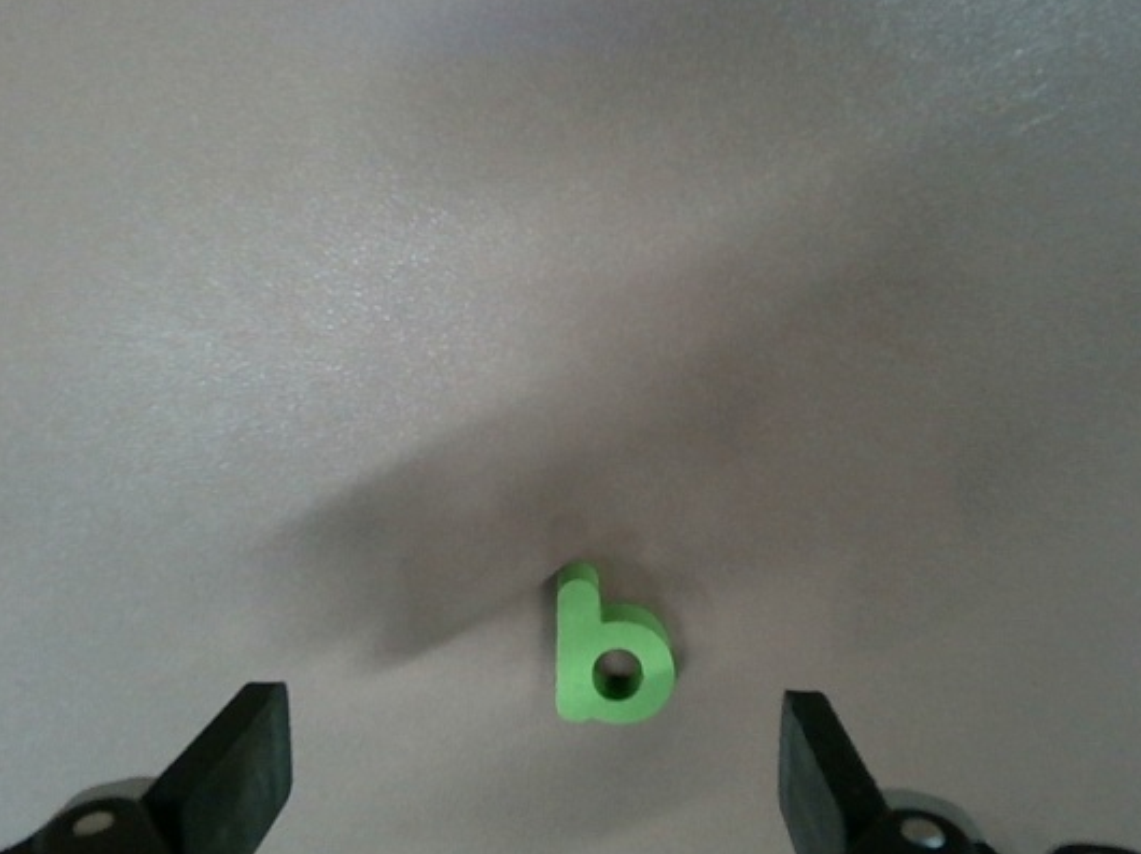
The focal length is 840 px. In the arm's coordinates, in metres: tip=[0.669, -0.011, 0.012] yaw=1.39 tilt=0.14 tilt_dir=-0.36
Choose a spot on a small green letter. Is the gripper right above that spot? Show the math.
Small green letter: pixel (593, 627)
Spot straight below the gripper: (542, 685)
Offset right in the picture: about 0.012 m
Offset up in the picture: about 0.017 m
Picture right, in the arm's axes = (cos(yaw), sin(yaw)) = (cos(1.39), sin(1.39)) = (0.180, 0.984)
Picture up, in the arm's axes = (-sin(yaw), cos(yaw)) = (-0.984, 0.180)
Move = offset right * picture right + offset up * picture up = 0.012 * (0.180, 0.984) + 0.017 * (-0.984, 0.180) = (-0.015, 0.015) m
Goal = tip + move = (0.669, -0.011) + (-0.015, 0.015) = (0.654, 0.004) m
Length of the move = sqrt((-0.015)^2 + 0.015^2) = 0.021 m
Lined up (within 0.02 m)? 0.021 >= 0.02, so no
